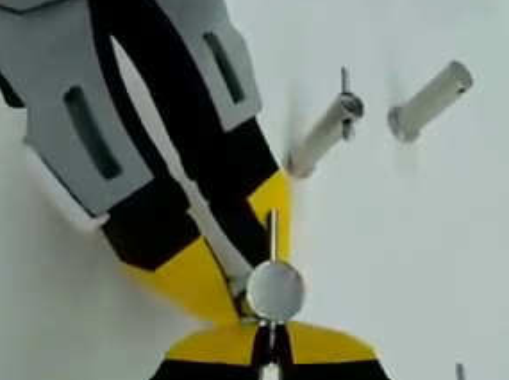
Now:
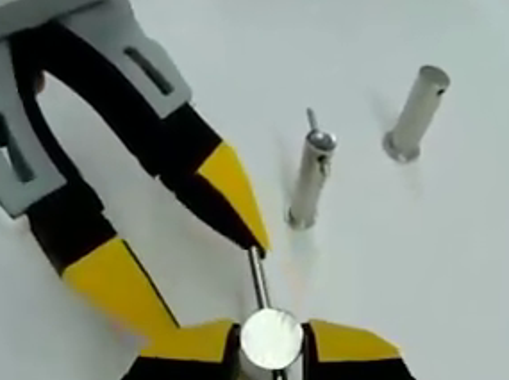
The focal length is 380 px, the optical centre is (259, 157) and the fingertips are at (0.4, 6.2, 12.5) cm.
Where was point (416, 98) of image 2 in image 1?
[436, 87]
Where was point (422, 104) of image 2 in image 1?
[440, 94]
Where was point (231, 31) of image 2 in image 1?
out of view
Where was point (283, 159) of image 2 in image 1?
[293, 97]
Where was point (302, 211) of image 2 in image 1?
[303, 160]
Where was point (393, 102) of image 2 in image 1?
[408, 79]
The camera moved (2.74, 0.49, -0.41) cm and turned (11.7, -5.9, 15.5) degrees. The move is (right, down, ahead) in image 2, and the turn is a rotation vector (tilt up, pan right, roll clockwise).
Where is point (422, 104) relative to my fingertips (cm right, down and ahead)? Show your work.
In image 1: (440, 94)
Lens distortion: too large to triangulate
Depth: about 20.6 cm
Right of the camera: about 9.5 cm
Down from the camera: about -3.1 cm
Offset = (right, down, depth) - fingertips = (9.5, -3.1, 20.6) - (0.4, 6.2, 12.5) = (9.1, -9.3, 8.1) cm
Between the fingers? no
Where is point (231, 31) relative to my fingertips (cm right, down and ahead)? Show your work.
In image 1: out of view, so can't triangulate
Depth: about 32.4 cm
Right of the camera: about -2.5 cm
Down from the camera: about -11.3 cm
Offset = (right, down, depth) - fingertips = (-2.5, -11.3, 32.4) - (0.4, 6.2, 12.5) = (-2.9, -17.5, 19.9) cm
Between the fingers? no
